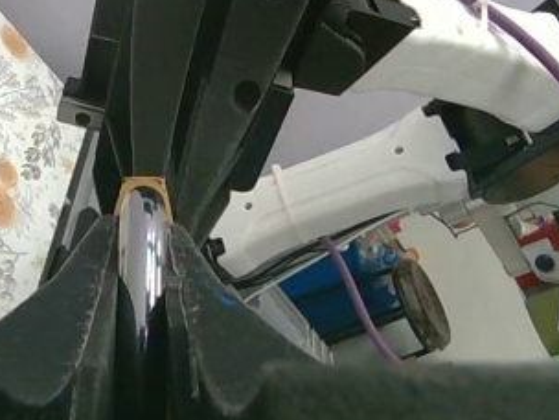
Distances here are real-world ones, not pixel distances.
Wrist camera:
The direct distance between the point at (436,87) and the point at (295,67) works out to 191 millimetres.
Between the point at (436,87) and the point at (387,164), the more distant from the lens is the point at (387,164).
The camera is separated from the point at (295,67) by 253 millimetres.
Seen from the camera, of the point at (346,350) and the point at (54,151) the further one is the point at (346,350).
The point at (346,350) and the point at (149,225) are 2790 millimetres apart.
